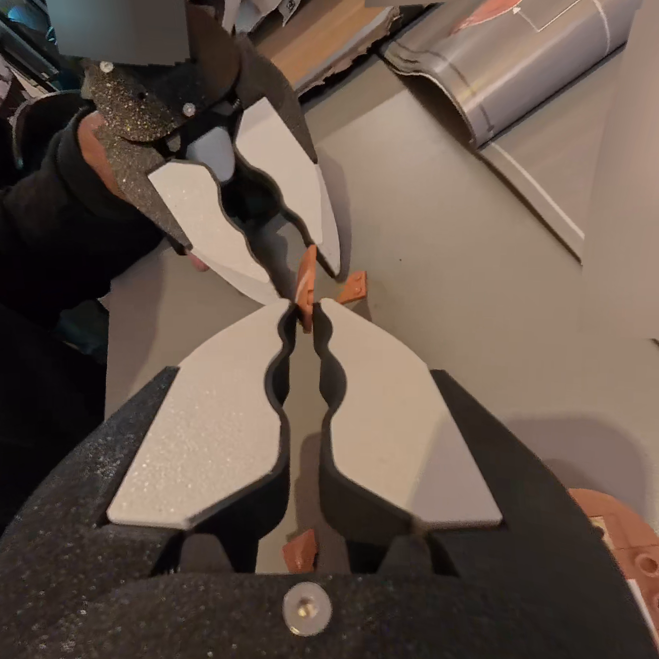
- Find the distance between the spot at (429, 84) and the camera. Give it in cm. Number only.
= 24.6
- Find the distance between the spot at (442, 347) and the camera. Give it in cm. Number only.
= 17.6
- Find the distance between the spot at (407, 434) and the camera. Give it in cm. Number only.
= 8.0
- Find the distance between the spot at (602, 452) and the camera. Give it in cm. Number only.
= 13.3
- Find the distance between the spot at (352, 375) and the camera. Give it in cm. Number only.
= 9.4
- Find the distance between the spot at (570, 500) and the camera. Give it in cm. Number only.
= 7.0
